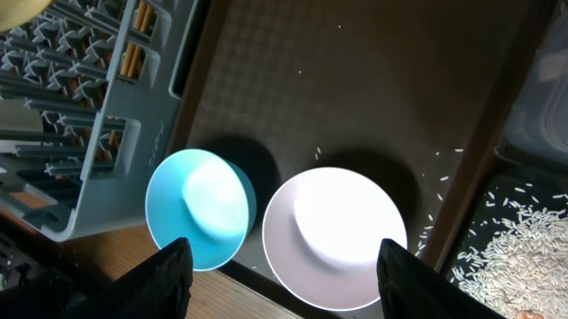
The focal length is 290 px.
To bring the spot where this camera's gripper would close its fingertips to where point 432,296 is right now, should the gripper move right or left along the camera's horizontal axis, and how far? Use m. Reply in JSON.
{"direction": "right", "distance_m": 0.033}

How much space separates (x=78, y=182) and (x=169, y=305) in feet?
1.254

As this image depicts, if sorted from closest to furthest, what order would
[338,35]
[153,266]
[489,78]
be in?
[153,266] < [489,78] < [338,35]

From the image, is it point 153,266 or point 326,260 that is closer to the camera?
point 153,266

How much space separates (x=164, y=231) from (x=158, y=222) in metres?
0.012

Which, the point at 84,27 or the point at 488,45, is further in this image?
the point at 84,27

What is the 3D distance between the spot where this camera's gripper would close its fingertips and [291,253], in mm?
187

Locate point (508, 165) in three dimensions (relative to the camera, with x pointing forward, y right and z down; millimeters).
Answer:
(235, 187, 6)

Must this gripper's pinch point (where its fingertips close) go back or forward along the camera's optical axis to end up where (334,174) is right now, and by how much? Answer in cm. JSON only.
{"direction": "forward", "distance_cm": 16.1}

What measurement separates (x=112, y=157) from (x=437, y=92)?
1.019 ft

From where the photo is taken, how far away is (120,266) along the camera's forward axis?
376mm

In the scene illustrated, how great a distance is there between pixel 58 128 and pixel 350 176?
0.390 meters

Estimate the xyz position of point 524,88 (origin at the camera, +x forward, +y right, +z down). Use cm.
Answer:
(22.8, 19.5, -5.6)

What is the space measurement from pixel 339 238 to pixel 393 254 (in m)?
0.193

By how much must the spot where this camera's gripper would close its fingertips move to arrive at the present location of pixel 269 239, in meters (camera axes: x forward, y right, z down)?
(0.169, -0.011, 0.040)

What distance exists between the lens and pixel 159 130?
316 mm

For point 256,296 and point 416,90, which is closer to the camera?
point 416,90

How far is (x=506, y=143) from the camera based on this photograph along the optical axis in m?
0.232

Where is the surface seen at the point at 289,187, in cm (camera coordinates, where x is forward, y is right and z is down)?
(26.4, 0.8, 2.7)

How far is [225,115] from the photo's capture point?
0.320 m

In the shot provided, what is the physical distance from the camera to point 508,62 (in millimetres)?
235

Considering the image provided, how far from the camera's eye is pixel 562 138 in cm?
15.2

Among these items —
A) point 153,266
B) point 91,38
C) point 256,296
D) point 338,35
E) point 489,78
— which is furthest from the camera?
point 91,38

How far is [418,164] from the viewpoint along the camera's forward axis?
0.258 metres

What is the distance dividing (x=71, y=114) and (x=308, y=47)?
285 millimetres

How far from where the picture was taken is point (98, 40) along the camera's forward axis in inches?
14.10

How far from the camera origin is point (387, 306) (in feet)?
0.283
